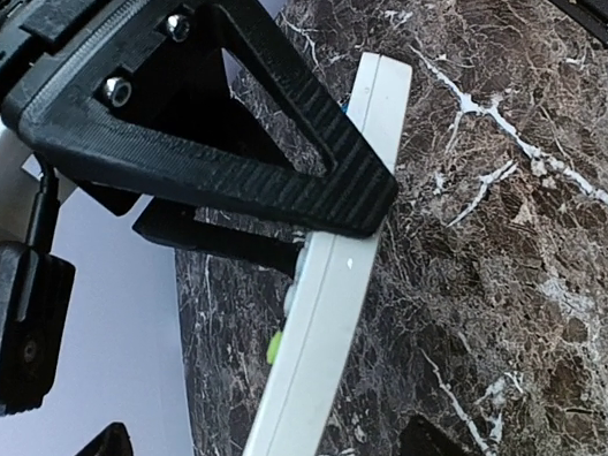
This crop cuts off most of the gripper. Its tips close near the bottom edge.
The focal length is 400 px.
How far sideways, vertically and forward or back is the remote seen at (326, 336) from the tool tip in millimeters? Right by 11 mm / up by 36 mm / forward by 0 mm.
